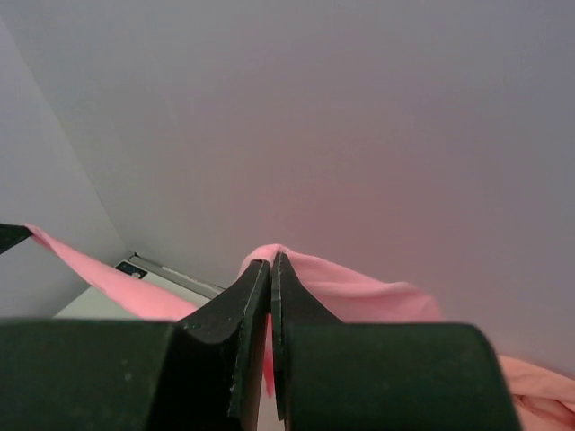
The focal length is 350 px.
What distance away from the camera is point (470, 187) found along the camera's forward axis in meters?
0.41

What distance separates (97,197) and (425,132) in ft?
2.83

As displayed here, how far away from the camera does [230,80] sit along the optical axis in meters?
0.51

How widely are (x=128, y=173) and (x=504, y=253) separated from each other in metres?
0.75

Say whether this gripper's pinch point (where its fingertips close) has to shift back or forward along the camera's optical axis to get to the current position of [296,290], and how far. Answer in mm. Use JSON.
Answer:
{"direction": "back", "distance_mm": 47}

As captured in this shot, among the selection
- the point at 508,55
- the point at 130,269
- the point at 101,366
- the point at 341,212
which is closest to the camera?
the point at 101,366

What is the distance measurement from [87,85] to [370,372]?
81.2 centimetres

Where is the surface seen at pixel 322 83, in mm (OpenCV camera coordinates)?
(44, -170, 435)

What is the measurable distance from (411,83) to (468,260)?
250 millimetres

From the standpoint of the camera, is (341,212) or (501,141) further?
(341,212)

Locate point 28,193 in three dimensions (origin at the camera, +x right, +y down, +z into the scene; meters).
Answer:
(-0.594, -0.063, 0.796)

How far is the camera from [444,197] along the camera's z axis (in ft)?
1.44

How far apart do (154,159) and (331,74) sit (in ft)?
1.46

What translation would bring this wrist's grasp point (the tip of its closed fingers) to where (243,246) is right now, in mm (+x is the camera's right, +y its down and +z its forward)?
(-88, 37, 597)

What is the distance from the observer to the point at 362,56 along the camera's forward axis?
1.280ft

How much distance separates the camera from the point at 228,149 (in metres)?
0.59

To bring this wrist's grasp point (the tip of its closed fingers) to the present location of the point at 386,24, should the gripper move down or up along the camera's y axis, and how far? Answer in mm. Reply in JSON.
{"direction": "up", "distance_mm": 219}

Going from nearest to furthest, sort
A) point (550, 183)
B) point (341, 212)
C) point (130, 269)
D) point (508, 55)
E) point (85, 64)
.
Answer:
point (508, 55), point (550, 183), point (341, 212), point (85, 64), point (130, 269)

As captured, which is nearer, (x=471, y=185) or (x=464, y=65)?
(x=464, y=65)

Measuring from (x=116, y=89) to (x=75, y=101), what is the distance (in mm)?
151

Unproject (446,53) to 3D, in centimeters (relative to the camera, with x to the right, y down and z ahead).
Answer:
(15.7, -16.7, 34.6)

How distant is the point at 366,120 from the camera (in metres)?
0.43

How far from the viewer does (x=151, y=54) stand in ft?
1.82

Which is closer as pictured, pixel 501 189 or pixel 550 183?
pixel 550 183

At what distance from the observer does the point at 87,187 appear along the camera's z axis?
2.988ft

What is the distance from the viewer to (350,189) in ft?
1.67

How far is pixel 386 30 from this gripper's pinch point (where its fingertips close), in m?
0.32
